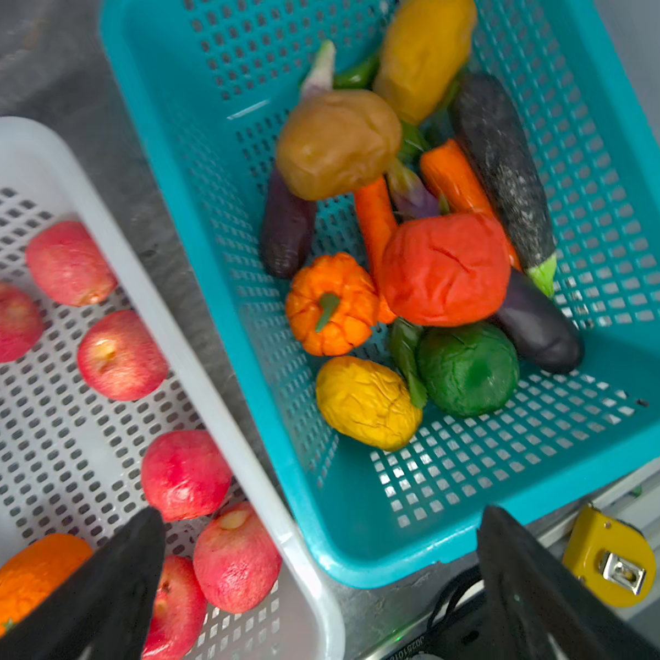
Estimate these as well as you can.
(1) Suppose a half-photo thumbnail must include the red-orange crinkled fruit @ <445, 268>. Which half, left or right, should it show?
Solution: right
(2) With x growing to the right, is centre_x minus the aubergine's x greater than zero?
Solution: no
